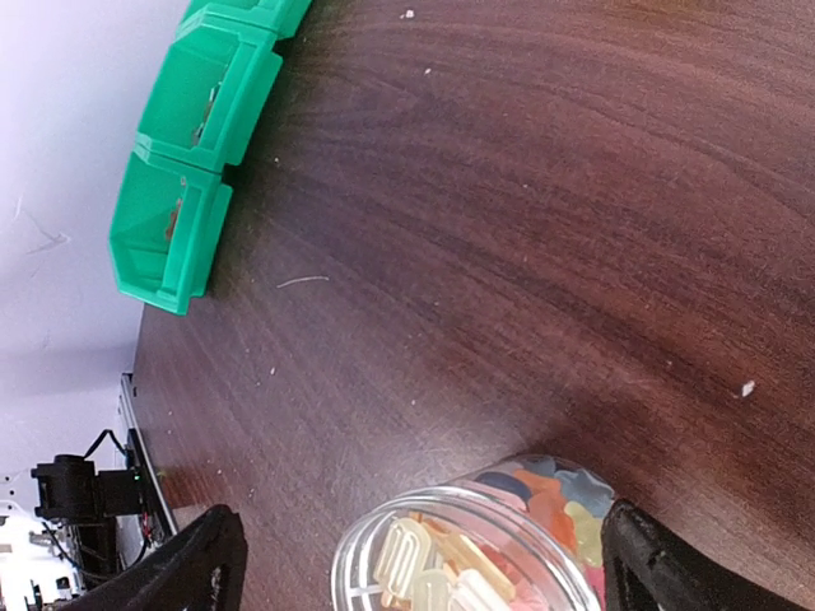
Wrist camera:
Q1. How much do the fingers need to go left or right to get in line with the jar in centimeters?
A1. 1.8 centimeters to the right

